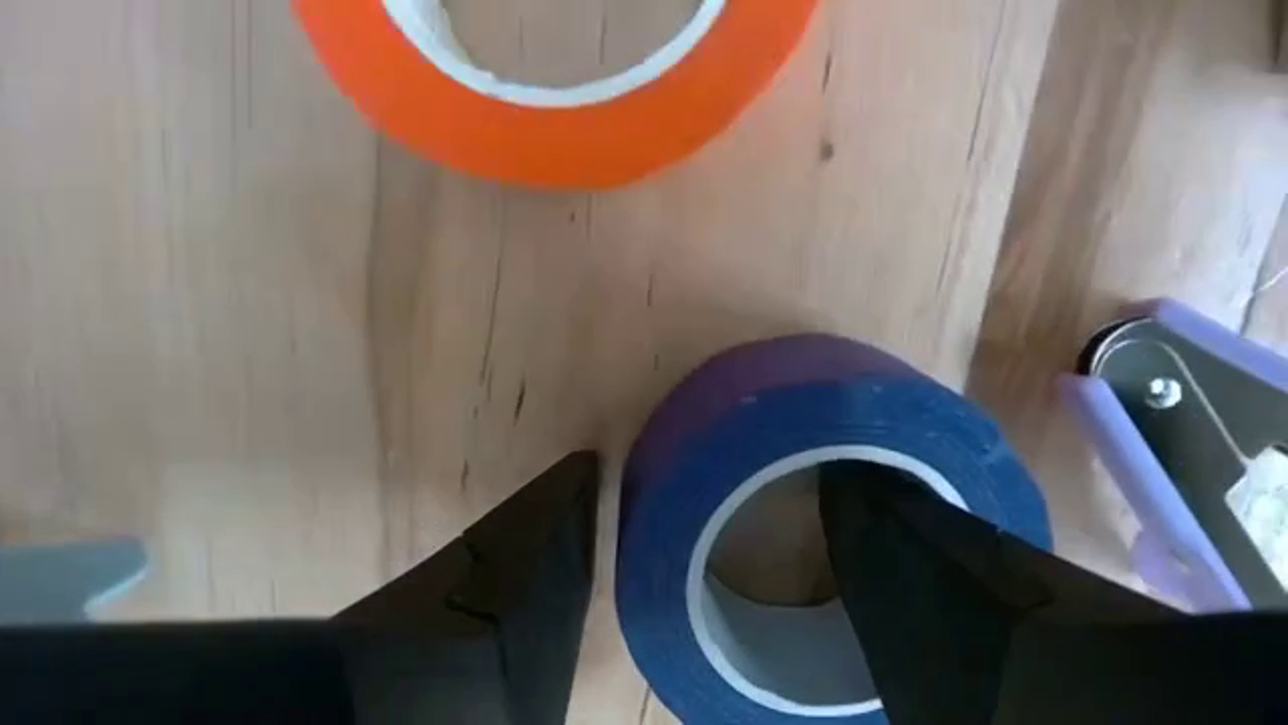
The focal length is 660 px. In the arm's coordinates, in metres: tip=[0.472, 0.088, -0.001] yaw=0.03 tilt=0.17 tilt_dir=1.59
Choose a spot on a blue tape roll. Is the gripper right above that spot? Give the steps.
Blue tape roll: pixel (797, 401)
Spot straight below the gripper: (718, 475)
Gap right in the picture ≈ 0.008 m
Gap up in the picture ≈ 0.018 m
Picture right, in the arm's axes = (cos(yaw), sin(yaw)) = (cos(0.03), sin(0.03)) = (1.000, 0.030)
Picture up, in the arm's axes = (-sin(yaw), cos(yaw)) = (-0.030, 1.000)
Move = gap right × picture right + gap up × picture up = 0.008 × (1.000, 0.030) + 0.018 × (-0.030, 1.000) = (0.007, 0.018) m
New position = tip + move = (0.472, 0.088) + (0.007, 0.018) = (0.479, 0.106) m
Length of the move = √(0.007² + 0.018²) = 0.019 m
Lined up (within 0.02 m)? 0.019 < 0.02, so yes
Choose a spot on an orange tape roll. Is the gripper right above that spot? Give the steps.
Orange tape roll: pixel (592, 133)
Spot straight below the gripper: (718, 475)
Gap right in the picture ≈ -0.018 m
Gap up in the picture ≈ 0.051 m
Picture right, in the arm's axes = (cos(yaw), sin(yaw)) = (cos(0.03), sin(0.03)) = (1.000, 0.030)
Picture up, in the arm's axes = (-sin(yaw), cos(yaw)) = (-0.030, 1.000)
Move = gap right × picture right + gap up × picture up = -0.018 × (1.000, 0.030) + 0.051 × (-0.030, 1.000) = (-0.020, 0.050) m
New position = tip + move = (0.472, 0.088) + (-0.020, 0.050) = (0.452, 0.138) m
Length of the move = √((-0.020)² + 0.050²) = 0.054 m
Lined up (within 0.02 m)? 0.054 ≥ 0.02, so no
